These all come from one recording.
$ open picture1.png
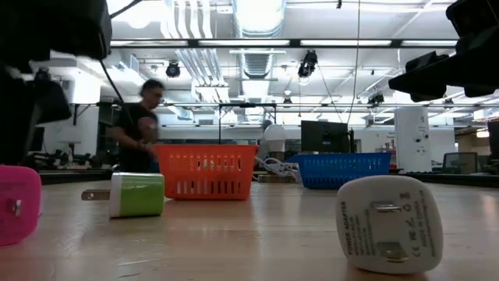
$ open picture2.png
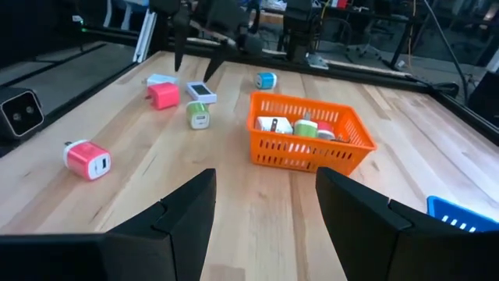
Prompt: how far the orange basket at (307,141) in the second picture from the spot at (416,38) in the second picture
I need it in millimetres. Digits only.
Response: 4533

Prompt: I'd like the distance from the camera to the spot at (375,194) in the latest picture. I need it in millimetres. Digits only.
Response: 78

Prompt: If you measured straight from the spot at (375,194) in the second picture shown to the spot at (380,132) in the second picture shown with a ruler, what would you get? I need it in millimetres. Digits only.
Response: 427

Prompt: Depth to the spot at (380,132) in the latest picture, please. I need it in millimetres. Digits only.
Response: 455

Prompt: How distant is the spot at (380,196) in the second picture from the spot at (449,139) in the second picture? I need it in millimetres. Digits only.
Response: 514

